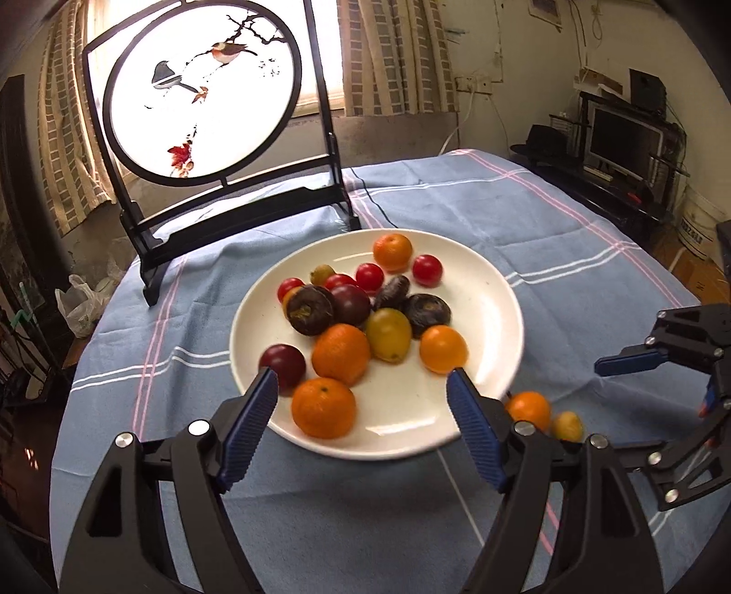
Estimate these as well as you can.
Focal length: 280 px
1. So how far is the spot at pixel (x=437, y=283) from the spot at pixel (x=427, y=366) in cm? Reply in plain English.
Estimated: 11.2 centimetres.
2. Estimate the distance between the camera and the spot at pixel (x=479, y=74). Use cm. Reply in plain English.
Looks like 85.4 centimetres.
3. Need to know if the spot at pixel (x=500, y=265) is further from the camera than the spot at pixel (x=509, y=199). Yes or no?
no
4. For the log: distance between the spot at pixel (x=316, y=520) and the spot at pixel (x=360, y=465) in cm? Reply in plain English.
Around 5.1 centimetres, point to point.
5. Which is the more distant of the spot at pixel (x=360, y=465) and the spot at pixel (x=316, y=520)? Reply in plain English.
The farther one is the spot at pixel (x=360, y=465).
